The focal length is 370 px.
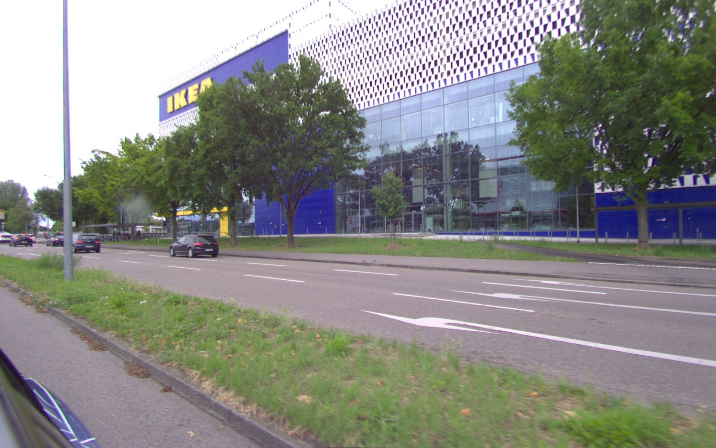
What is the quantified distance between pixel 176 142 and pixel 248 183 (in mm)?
7142

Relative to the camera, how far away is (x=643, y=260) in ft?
50.3

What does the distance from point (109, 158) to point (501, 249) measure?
46.8 metres

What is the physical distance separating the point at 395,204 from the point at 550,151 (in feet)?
30.6

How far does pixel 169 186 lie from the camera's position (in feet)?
113

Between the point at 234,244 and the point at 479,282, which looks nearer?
the point at 479,282

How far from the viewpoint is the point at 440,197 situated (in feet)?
174

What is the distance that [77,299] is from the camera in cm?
700

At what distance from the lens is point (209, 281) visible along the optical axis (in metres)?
10.7

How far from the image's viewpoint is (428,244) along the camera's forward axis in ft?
83.4

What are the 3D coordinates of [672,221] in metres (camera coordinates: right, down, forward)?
(24.24, -0.08, 28.16)

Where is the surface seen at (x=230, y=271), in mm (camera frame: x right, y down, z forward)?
(-4640, 1799, 14127)

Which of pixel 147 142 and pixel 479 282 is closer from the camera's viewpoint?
pixel 479 282

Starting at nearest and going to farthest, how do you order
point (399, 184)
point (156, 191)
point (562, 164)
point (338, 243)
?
point (562, 164)
point (399, 184)
point (338, 243)
point (156, 191)

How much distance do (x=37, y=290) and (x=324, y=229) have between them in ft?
137

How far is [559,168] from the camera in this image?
20.8m

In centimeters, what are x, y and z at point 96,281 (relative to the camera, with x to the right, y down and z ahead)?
(-665, 148, 966)

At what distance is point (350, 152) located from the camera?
2880cm

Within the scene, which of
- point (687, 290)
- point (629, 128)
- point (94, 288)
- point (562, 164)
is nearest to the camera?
point (94, 288)

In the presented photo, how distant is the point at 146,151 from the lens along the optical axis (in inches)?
1874

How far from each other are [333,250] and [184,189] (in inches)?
640

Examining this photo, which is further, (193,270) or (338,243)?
(338,243)

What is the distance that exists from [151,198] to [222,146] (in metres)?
13.9
